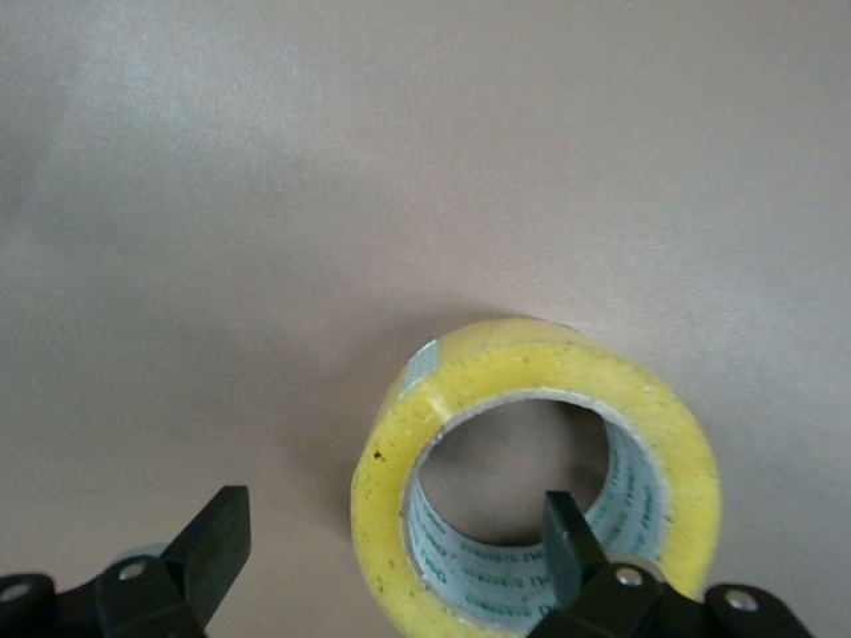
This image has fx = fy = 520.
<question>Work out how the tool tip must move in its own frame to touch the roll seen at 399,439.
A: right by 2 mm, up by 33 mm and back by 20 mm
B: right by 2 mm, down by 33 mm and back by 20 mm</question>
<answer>A</answer>
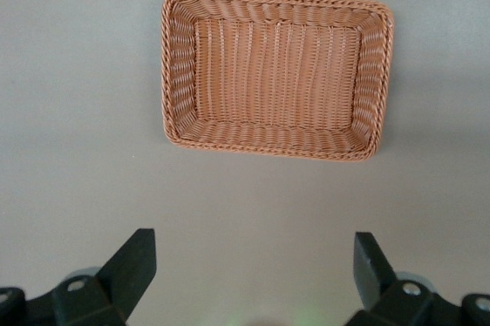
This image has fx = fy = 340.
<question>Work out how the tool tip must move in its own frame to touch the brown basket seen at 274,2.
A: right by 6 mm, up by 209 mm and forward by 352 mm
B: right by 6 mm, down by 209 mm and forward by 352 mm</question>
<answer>A</answer>
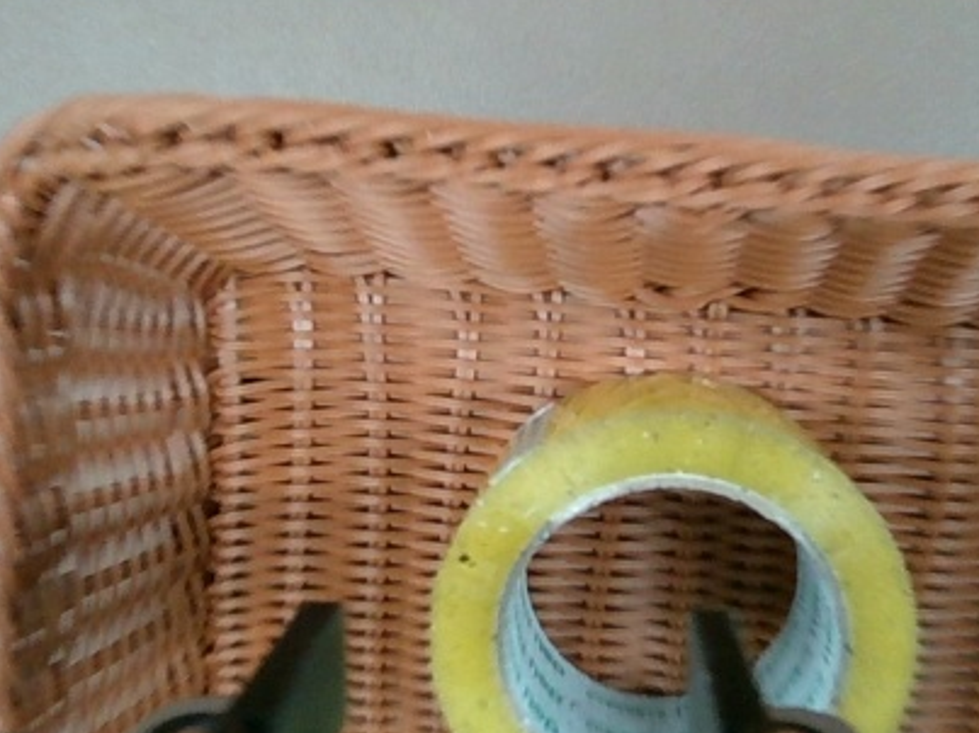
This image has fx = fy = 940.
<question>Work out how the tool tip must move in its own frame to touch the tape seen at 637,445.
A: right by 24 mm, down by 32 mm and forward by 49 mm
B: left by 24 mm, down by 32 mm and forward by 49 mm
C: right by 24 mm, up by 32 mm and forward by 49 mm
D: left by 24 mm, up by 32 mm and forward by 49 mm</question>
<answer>C</answer>
